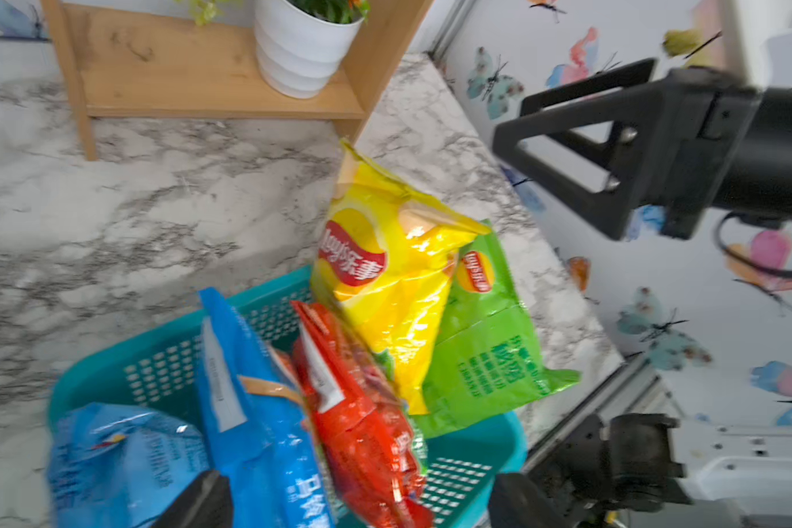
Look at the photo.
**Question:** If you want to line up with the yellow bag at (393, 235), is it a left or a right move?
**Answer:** right

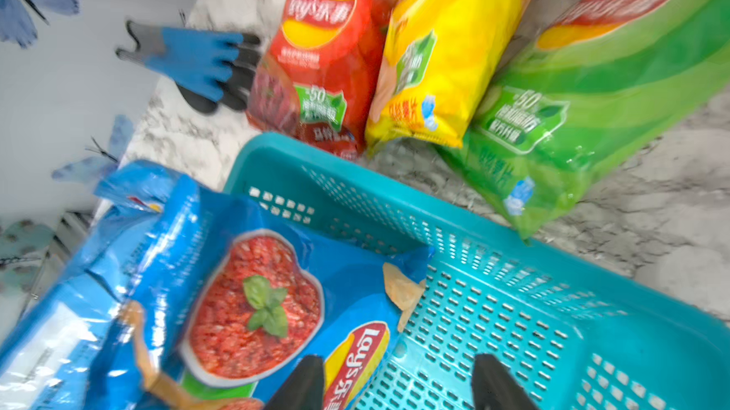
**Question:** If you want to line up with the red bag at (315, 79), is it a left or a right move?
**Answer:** left

